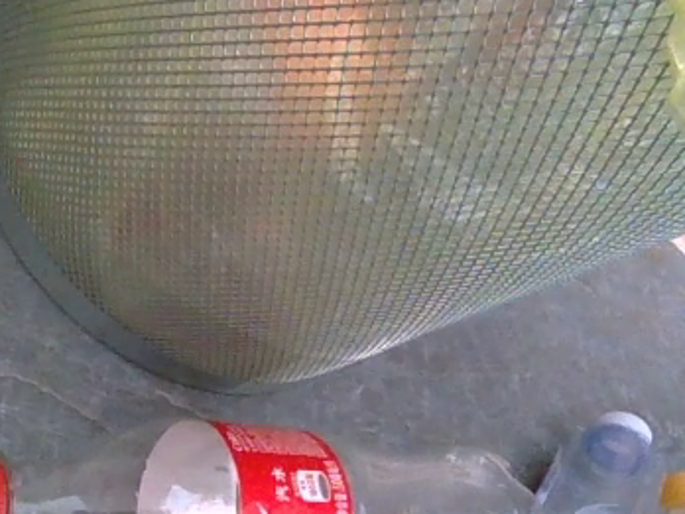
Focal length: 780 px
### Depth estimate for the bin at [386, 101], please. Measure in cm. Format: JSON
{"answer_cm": 17.7}

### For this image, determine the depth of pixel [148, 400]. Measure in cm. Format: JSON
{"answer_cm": 28.4}

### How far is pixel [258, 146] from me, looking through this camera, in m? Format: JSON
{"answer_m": 0.198}

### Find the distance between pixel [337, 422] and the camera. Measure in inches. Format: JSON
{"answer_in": 13.7}

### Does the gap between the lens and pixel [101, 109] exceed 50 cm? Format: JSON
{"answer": false}

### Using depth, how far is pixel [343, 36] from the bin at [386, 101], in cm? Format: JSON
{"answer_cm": 1.7}

